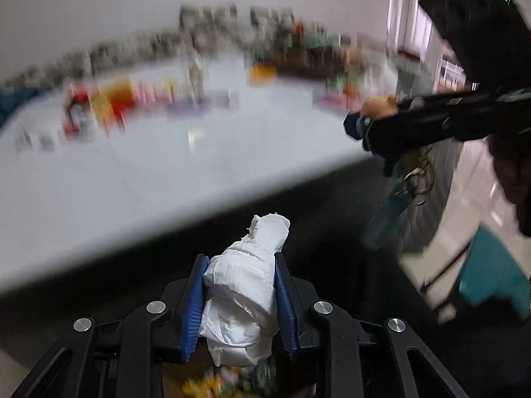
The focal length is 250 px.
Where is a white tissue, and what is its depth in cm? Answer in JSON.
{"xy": [240, 326], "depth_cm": 9.4}
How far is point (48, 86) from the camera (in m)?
1.174
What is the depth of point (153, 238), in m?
0.196
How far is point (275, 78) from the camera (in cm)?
56.8
